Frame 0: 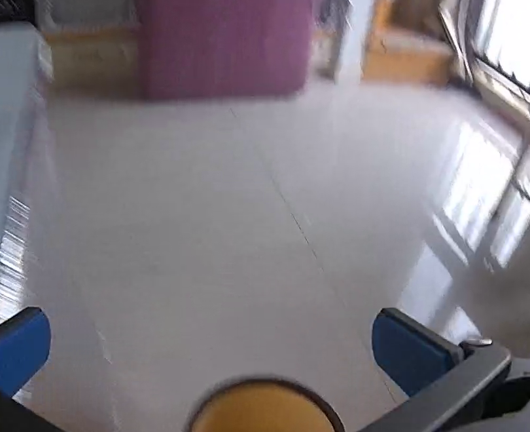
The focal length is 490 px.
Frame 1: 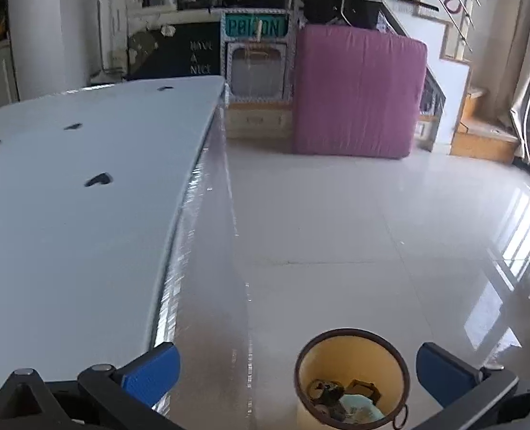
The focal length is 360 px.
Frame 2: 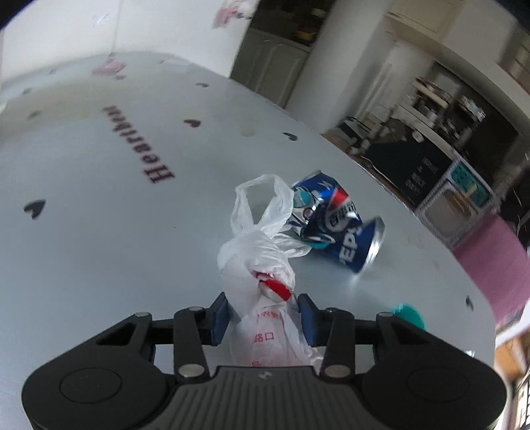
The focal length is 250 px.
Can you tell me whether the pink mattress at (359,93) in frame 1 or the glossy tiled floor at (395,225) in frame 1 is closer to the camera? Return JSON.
{"answer": "glossy tiled floor"}
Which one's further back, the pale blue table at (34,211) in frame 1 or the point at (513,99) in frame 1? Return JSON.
{"answer": "point at (513,99) in frame 1"}
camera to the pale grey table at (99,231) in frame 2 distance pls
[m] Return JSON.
{"answer_m": 0.17}
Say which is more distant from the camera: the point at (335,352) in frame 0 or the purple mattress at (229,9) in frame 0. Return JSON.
{"answer": "purple mattress at (229,9) in frame 0"}
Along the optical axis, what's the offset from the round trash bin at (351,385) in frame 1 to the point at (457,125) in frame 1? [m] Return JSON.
{"answer_m": 1.38}
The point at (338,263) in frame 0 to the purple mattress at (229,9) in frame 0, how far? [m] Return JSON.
{"answer_m": 1.08}
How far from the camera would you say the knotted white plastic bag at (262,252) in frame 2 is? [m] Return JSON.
{"answer_m": 0.14}
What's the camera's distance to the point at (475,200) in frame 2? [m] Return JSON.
{"answer_m": 1.25}
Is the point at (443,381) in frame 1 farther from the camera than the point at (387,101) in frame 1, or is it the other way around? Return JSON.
{"answer": "point at (387,101) in frame 1"}
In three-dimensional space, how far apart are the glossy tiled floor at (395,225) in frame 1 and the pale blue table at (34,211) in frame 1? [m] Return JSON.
{"answer_m": 1.50}
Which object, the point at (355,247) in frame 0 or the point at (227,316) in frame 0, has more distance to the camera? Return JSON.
{"answer": "point at (355,247) in frame 0"}
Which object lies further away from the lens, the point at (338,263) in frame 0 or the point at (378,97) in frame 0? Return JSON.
{"answer": "point at (378,97) in frame 0"}
